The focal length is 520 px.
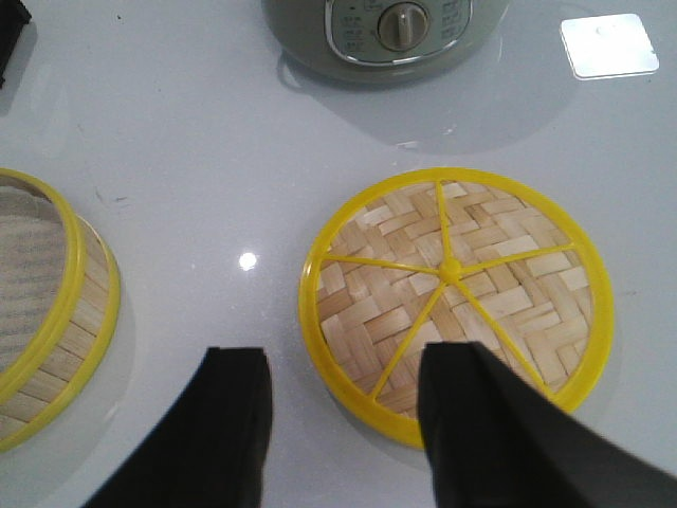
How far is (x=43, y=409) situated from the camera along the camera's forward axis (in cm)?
37.1

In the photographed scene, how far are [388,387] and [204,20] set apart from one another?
0.465 m

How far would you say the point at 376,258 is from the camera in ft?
1.264

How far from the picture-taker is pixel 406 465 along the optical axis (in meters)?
0.345

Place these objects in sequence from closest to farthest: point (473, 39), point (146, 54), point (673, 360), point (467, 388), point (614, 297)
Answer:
point (467, 388) → point (673, 360) → point (614, 297) → point (473, 39) → point (146, 54)

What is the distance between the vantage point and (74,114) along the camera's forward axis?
0.541 m

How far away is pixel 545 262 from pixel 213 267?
259 mm

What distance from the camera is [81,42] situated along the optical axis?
59.8 cm

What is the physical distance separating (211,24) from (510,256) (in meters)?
0.427

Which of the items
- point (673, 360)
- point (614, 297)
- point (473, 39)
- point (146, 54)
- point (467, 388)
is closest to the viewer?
point (467, 388)

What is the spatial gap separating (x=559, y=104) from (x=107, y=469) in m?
0.475

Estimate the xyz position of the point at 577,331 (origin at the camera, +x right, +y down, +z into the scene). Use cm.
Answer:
(16.2, 6.0, 35.1)

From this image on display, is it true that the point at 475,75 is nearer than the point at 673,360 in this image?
No

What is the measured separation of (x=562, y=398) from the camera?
334 millimetres

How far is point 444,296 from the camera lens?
35.7 cm

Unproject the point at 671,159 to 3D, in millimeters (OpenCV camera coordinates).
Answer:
(281, -69, 439)

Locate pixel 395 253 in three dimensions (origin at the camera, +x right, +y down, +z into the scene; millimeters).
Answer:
(44, 9, 383)

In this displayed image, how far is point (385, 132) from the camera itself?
48.7 cm

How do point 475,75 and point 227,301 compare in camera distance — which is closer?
point 227,301

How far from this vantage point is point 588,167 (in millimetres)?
444

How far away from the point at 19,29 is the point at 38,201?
314mm

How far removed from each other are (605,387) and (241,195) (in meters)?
0.323

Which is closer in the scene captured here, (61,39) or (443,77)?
(443,77)
